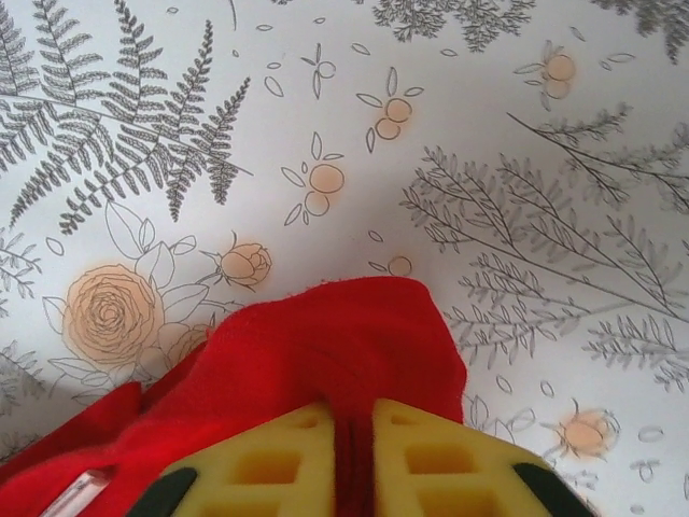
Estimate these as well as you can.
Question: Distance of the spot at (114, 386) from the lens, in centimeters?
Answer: 16.2 centimeters

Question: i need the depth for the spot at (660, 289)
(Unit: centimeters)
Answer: 15.1 centimeters

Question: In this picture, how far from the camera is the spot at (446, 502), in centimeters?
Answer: 5.8 centimeters

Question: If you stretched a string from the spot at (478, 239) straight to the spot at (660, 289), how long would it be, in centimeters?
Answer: 6.8 centimeters

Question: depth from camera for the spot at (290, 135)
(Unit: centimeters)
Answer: 16.0 centimeters

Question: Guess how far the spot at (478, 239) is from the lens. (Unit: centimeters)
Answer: 15.5 centimeters

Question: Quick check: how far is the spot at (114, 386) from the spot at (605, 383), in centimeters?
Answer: 18.5 centimeters

